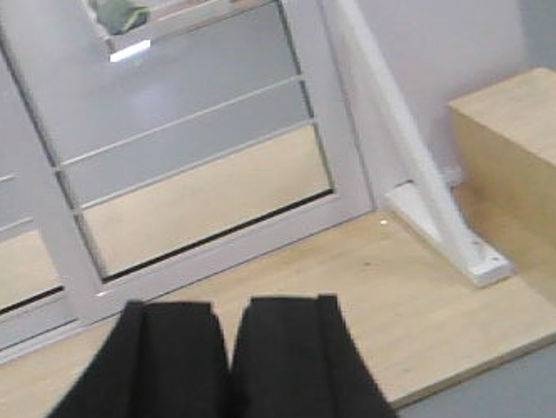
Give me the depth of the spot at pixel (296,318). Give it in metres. Close to 0.127 m.
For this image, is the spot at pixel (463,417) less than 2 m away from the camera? Yes.
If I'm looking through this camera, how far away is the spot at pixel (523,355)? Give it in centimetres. About 143.4 cm.
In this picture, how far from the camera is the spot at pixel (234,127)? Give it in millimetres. About 1712 mm.
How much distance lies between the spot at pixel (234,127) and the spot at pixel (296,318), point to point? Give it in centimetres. I get 159.8 cm.
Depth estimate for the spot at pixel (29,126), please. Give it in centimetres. The spot at pixel (29,126) sits about 148.0 cm away.
